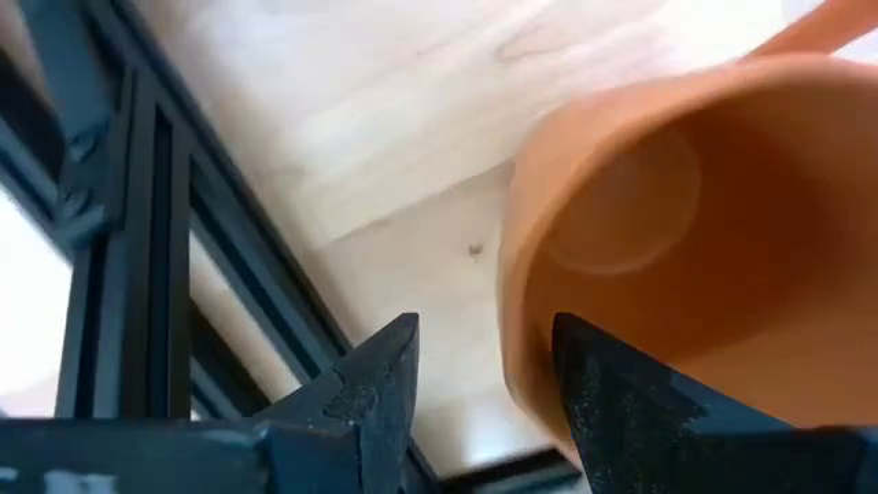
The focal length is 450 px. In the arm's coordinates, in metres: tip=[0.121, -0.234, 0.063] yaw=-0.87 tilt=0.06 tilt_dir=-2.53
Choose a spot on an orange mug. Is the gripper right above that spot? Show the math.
Orange mug: at (700, 247)
Where the gripper would land: (469, 223)
Offset right in the picture ≈ 0.085 m
Offset up in the picture ≈ -0.003 m
Picture right, in the arm's axes = (cos(yaw), sin(yaw)) = (cos(-0.87), sin(-0.87)) = (0.645, -0.764)
Picture up, in the arm's axes = (-sin(yaw), cos(yaw)) = (0.764, 0.645)
Move = offset right × picture right + offset up × picture up = 0.085 × (0.645, -0.764) + (-0.003) × (0.764, 0.645) = (0.053, -0.067) m
New position = tip + move = (0.121, -0.234) + (0.053, -0.067) = (0.174, -0.301) m
Distance to move = √(0.053² + (-0.067)²) = 0.085 m
Lined up (within 0.02 m)? 0.085 ≥ 0.02, so no
